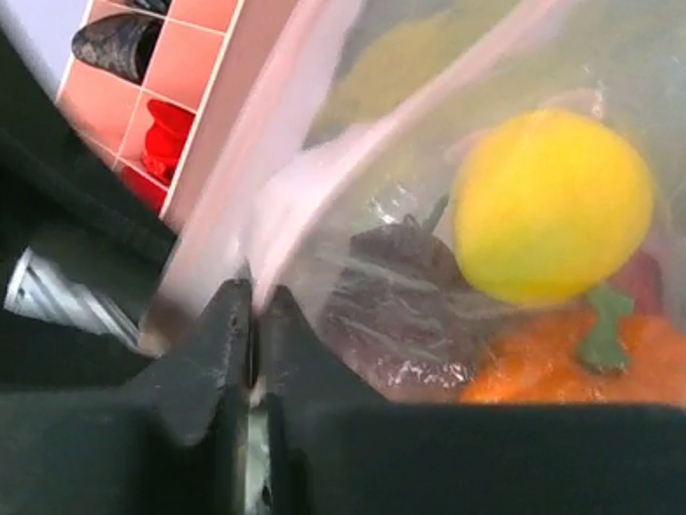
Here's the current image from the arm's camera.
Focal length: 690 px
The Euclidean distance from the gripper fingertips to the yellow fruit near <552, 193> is 8.9cm.
